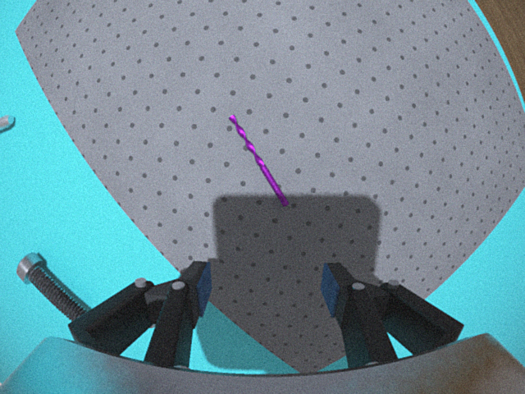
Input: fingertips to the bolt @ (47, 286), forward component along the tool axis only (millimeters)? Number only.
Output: 10
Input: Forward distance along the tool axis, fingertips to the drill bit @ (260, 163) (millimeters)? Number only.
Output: 18
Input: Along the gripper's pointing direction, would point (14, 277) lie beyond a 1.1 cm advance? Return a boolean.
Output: true
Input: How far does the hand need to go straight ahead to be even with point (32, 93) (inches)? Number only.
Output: 0.9
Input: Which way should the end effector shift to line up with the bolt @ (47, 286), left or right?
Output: left
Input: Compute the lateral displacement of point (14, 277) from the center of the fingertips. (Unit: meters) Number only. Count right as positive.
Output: -0.237
